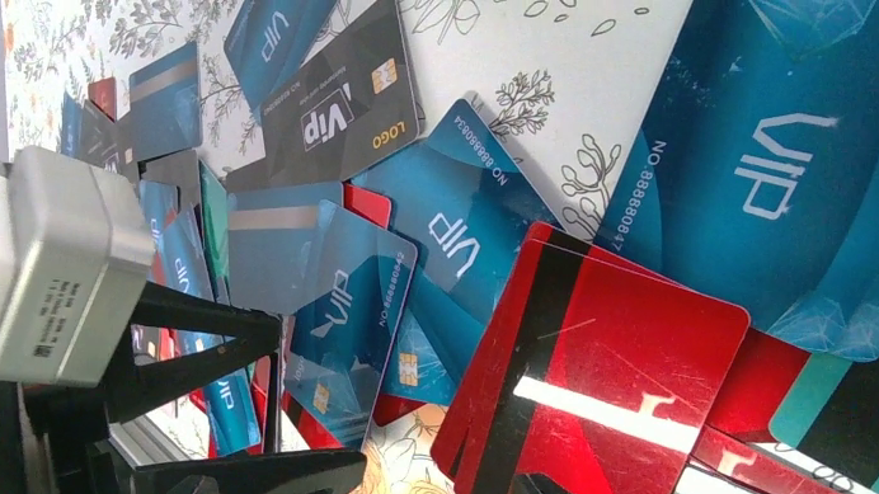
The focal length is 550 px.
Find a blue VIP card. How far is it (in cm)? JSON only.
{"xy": [167, 121], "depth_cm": 31.2}
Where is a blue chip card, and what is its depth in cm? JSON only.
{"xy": [469, 203], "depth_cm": 16.2}
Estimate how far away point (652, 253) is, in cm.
13.0
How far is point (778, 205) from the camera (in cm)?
11.0
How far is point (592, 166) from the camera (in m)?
0.14
